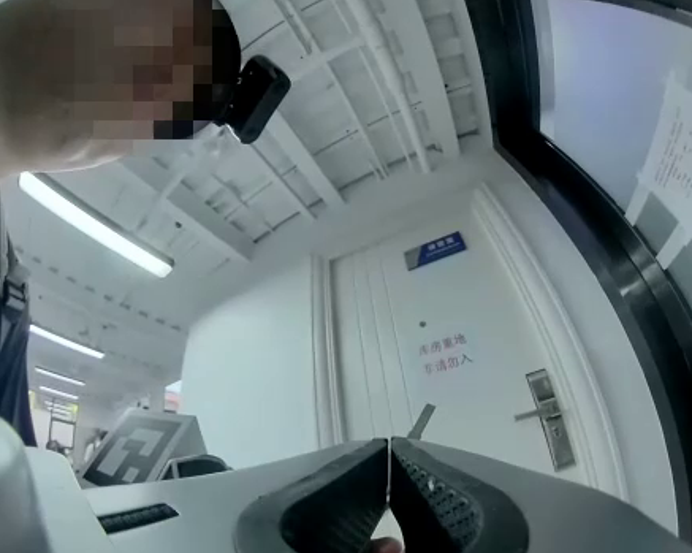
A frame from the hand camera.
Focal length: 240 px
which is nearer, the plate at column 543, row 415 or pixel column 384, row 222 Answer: the plate at column 543, row 415
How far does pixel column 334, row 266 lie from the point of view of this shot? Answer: 1.30 metres
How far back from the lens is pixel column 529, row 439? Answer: 0.48 metres
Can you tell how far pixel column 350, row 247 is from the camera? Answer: 1.27 metres
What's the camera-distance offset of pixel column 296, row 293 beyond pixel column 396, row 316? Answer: 0.34 metres
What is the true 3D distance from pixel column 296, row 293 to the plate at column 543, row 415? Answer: 1.22 metres
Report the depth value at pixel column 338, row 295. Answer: 1.18 metres
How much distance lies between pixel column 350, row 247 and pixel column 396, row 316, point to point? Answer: 0.48 metres
